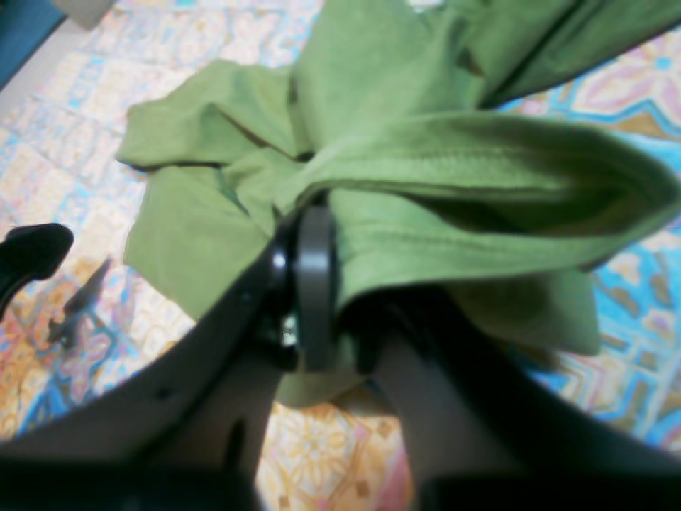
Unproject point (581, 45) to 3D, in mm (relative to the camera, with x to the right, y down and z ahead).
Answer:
(135, -118, 219)

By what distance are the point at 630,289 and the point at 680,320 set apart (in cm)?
2.1

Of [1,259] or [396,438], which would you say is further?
[1,259]

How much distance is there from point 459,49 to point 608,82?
0.270 feet

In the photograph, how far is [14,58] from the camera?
2.829 feet

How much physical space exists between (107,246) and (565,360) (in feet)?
1.418

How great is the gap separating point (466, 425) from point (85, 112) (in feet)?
2.242

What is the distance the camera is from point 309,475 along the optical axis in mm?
225

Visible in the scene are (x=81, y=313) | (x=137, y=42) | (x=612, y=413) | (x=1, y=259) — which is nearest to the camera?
(x=612, y=413)

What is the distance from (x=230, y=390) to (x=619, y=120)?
0.771 feet

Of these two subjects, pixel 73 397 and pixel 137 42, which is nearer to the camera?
pixel 73 397

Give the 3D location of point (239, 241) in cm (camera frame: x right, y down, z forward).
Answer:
(-7.1, -1.0, 27.2)

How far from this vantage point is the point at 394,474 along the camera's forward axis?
203mm

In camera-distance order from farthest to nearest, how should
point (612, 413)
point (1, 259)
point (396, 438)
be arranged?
point (1, 259) > point (396, 438) > point (612, 413)

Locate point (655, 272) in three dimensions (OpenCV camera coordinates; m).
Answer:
(0.142, 0.008, 0.177)

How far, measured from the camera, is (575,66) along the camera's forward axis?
221mm

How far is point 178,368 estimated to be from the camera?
0.062 metres

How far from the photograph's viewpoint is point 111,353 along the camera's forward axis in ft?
1.166

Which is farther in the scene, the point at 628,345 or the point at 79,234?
the point at 79,234

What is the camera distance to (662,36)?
207mm

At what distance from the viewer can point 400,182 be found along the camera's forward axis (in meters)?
0.106

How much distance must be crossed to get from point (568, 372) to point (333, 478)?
0.136 metres

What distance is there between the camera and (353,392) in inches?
9.01
